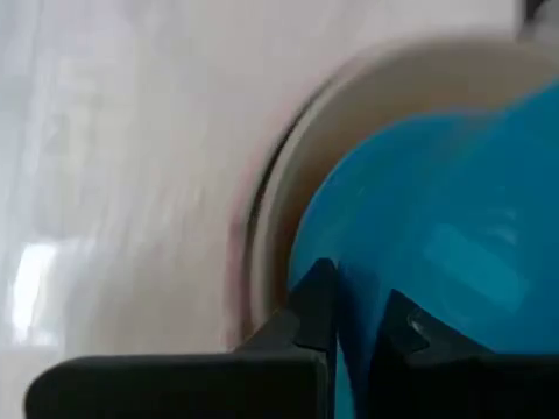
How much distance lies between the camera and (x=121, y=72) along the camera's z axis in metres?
0.191

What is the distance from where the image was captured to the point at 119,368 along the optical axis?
0.037 metres

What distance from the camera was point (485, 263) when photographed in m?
0.121

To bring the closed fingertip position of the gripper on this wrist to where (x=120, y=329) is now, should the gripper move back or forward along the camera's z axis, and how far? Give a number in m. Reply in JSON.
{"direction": "forward", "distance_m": 0.061}

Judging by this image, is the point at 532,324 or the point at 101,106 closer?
the point at 532,324

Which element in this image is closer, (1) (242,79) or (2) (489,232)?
(2) (489,232)

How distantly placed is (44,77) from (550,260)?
0.223 m

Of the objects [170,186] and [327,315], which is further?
[170,186]

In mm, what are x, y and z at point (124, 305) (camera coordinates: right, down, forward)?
(-69, 43, 172)

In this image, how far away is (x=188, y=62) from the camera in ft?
0.665

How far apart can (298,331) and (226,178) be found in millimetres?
141

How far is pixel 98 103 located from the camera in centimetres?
18.4

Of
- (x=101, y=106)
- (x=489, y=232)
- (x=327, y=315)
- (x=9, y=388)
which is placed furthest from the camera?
(x=101, y=106)

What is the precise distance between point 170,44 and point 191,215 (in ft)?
0.300

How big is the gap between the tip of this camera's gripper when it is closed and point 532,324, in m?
0.078

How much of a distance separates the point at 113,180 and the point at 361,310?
0.142 meters

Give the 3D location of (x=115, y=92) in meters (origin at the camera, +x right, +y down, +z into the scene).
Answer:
(-0.079, -0.057, 0.188)

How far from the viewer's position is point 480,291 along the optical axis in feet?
0.402

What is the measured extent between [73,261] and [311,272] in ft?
0.397

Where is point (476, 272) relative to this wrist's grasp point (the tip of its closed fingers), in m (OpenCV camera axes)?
(0.049, 0.001, 0.013)

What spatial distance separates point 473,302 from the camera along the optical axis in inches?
4.83

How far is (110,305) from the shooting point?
6.68 inches

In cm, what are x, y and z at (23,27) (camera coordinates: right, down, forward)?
(-11.7, -8.4, 18.0)

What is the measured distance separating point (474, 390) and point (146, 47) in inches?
8.23

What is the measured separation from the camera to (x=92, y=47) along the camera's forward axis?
0.188m

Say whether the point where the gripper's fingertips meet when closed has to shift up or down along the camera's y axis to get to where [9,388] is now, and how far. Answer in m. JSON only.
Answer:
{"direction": "down", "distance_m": 0.050}

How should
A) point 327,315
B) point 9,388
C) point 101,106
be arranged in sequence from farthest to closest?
point 101,106, point 9,388, point 327,315
